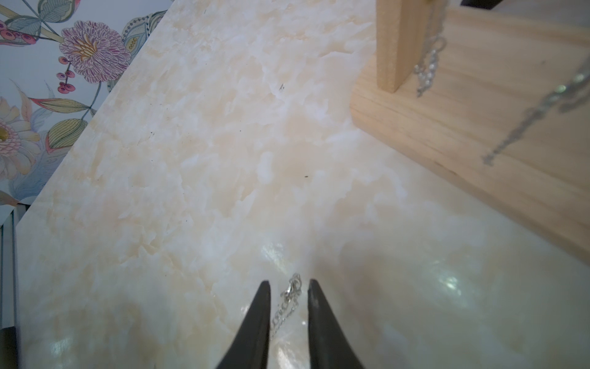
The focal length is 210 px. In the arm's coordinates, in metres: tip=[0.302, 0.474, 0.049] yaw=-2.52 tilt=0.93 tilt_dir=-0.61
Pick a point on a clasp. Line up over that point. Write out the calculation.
Clasp: pixel (294, 286)
Where the gripper would land: (311, 289)
Offset right in the image: about -0.010 m
Offset up in the image: about 0.001 m
Image right, in the arm's axes = (cos(yaw), sin(yaw)) = (cos(-2.52), sin(-2.52)) = (-0.813, -0.582)
Image up, in the arm's axes = (-sin(yaw), cos(yaw)) = (0.582, -0.813)
Move = offset right * image right + offset up * image up = -0.010 * (-0.813, -0.582) + 0.001 * (0.582, -0.813) = (0.009, 0.005) m
Target = tip + move = (0.302, 0.474) + (0.009, 0.005) = (0.311, 0.479) m
Distance to move = sqrt(0.009^2 + 0.005^2) = 0.010 m
Lined up to begin with (within 0.02 m)? 0.010 < 0.02, so yes
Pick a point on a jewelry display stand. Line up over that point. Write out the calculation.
Jewelry display stand: pixel (446, 121)
Where the gripper would land: (311, 289)
Offset right in the image: about 0.083 m
Offset up in the image: about 0.078 m
Image right, in the arm's axes = (cos(yaw), sin(yaw)) = (cos(-2.52), sin(-2.52)) = (-0.813, -0.582)
Image up, in the arm's axes = (-sin(yaw), cos(yaw)) = (0.582, -0.813)
Move = offset right * image right + offset up * image up = 0.083 * (-0.813, -0.582) + 0.078 * (0.582, -0.813) = (-0.022, -0.112) m
Target = tip + move = (0.302, 0.474) + (-0.022, -0.112) = (0.280, 0.362) m
Distance to move = sqrt((-0.022)^2 + (-0.112)^2) = 0.114 m
Lined up to begin with (within 0.02 m)? 0.114 >= 0.02, so no
